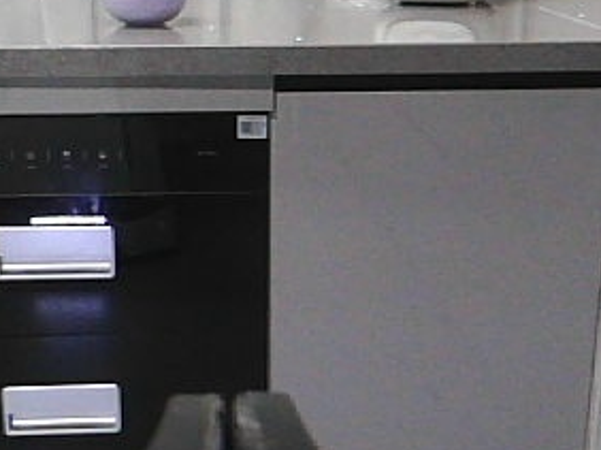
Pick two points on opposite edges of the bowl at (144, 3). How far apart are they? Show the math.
True size: about 11.6 cm
Endpoints: (101, 3), (184, 3)
Size in the image = 184 - 101 = 83 px
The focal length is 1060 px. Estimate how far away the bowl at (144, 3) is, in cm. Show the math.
Distance = focal length * true size / size in the image = 1060 * 11.6 / 83 = 148.1 cm
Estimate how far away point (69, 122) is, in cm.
137.9
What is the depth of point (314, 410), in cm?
152.7
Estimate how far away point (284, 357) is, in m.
1.498
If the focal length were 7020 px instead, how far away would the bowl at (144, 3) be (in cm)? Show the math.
Distance = focal length * true size / size in the image = 7020 * 11.6 / 83 = 981.1 cm
